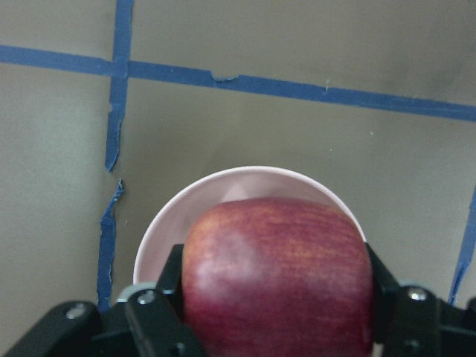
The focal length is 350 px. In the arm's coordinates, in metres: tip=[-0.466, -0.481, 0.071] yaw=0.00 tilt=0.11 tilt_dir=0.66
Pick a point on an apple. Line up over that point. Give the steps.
Apple: at (277, 273)
Where the gripper would land: (269, 261)
Gap right in the picture ≈ -0.004 m
Gap up in the picture ≈ 0.015 m (measured parallel to the ground, though from here the point appears below the landing spot)
Picture right, in the arm's axes = (cos(yaw), sin(yaw)) = (cos(0.00), sin(0.00)) = (1.000, 0.000)
Picture up, in the arm's axes = (-sin(yaw), cos(yaw)) = (0.000, 1.000)
Move = gap right · picture right + gap up · picture up = -0.004 · (1.000, 0.000) + 0.015 · (0.000, 1.000) = (-0.004, 0.015) m
New position = tip + move = (-0.466, -0.481) + (-0.004, 0.015) = (-0.470, -0.466) m
Length of the move = √((-0.004)² + 0.015²) = 0.016 m
Lined up before the move (within 0.02 m)? 0.016 < 0.02, so yes
